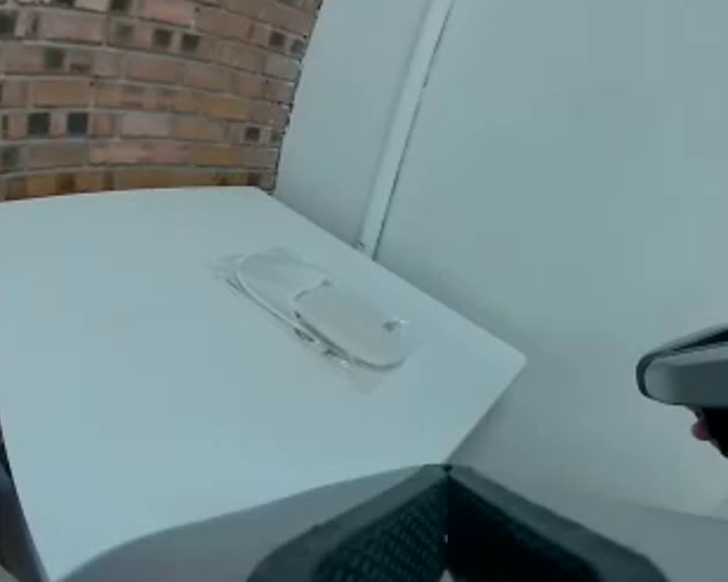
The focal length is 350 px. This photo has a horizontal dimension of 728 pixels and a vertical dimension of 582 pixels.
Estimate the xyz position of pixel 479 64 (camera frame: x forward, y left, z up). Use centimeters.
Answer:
(56.3, -19.4, 41.6)

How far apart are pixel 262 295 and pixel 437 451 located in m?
0.30

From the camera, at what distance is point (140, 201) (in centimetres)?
68.4

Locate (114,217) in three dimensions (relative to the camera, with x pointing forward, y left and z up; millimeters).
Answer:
(597, 452, 130)

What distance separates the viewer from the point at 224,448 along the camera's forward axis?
28.6cm

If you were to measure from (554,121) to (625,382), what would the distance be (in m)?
0.46

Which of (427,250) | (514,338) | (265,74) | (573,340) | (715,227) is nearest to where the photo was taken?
(715,227)

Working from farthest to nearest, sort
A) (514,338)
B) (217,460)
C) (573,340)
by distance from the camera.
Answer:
(514,338), (573,340), (217,460)

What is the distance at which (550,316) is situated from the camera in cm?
55.6

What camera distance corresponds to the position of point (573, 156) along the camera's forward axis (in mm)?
485

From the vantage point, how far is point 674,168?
382 mm

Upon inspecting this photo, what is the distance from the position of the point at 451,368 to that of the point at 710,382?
1.162ft

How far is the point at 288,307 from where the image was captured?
472 millimetres

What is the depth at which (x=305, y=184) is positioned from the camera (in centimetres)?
93.4

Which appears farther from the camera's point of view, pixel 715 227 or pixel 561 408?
pixel 561 408

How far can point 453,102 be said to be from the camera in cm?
61.2

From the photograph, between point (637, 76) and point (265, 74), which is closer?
point (637, 76)

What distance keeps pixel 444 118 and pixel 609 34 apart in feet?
1.07

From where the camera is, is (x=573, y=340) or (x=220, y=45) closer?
(x=573, y=340)

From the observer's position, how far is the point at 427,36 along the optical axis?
59.9 cm

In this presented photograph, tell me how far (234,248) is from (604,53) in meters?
0.69

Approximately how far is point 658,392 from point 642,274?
1.380 feet

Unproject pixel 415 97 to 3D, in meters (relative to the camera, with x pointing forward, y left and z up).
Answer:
(0.650, -0.090, 0.382)
